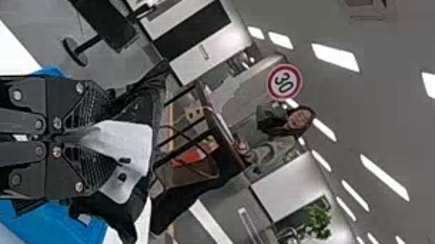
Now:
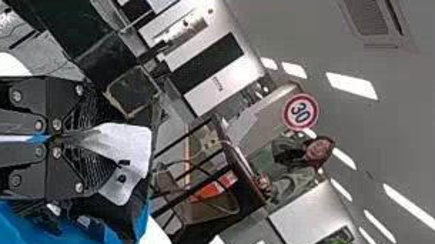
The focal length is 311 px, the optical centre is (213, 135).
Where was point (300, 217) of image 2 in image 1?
[280, 187]
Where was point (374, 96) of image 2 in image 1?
[356, 68]
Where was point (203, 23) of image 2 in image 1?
out of view
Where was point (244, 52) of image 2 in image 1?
[231, 20]
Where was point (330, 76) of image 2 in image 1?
[315, 47]
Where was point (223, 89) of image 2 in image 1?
[209, 58]
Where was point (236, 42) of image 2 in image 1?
[223, 9]
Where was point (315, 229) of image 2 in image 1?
[295, 198]
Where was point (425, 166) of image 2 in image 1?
[400, 138]
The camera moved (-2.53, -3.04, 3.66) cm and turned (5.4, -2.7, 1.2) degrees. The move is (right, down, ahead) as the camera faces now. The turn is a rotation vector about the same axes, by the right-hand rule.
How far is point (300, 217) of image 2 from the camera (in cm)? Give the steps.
Same point in image 1: (280, 187)
Lens distortion: small
Without the rotation = (280, 187) rotated by (-5.4, 2.7, -1.2) degrees = (298, 217)
Shift in x = 298 - 300 = -2 px, too small to triangulate
Depth by eye ~ 728.0 cm
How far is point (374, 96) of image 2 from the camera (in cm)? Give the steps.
Same point in image 1: (356, 68)
Lens distortion: small
Without the rotation = (356, 68) rotated by (-5.4, 2.7, -1.2) degrees = (370, 94)
Shift in x = 370 - 374 = -4 px, too small to triangulate
Depth by eye ~ 378.2 cm
